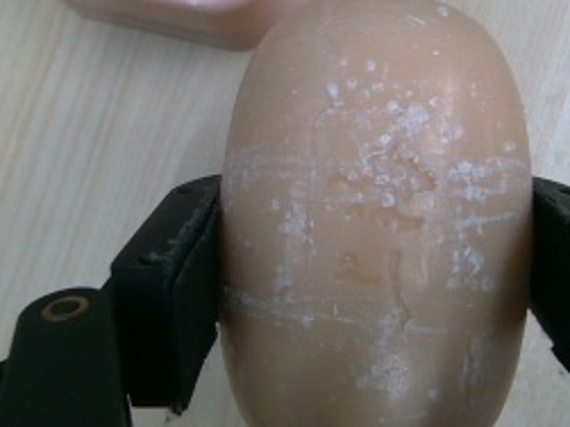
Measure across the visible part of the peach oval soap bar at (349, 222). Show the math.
Real span ≈ 5.1 cm
Endpoints: (223, 222), (530, 222)
Apparent span = 530 − 223 = 307 px
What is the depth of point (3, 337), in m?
0.168
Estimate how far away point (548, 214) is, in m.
0.084
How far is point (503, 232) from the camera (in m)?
0.078
